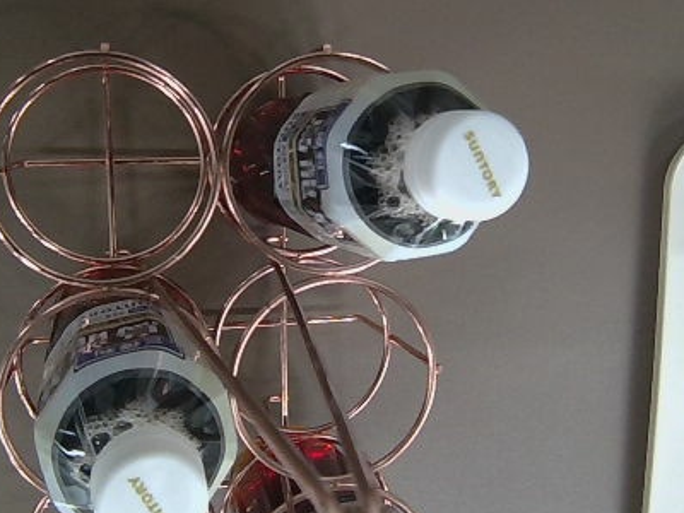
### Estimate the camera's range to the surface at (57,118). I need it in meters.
Approx. 0.396 meters

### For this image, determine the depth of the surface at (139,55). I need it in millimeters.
Approx. 399 millimeters

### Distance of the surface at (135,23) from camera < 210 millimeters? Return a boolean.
False

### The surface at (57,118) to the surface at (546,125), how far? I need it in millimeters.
Approx. 265 millimeters

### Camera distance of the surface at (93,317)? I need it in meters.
Approx. 0.328 meters

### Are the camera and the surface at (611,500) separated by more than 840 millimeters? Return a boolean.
False

